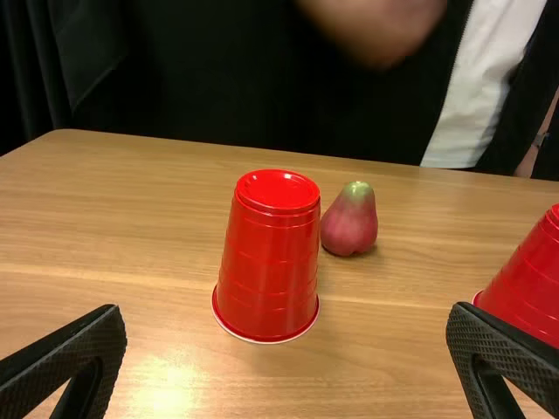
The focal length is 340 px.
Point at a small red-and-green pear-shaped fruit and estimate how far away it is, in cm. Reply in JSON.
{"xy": [350, 222], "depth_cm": 34.2}
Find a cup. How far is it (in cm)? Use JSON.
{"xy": [265, 298], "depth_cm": 25.3}
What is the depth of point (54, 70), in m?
0.629
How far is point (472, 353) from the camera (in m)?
0.071
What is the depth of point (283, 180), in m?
0.259
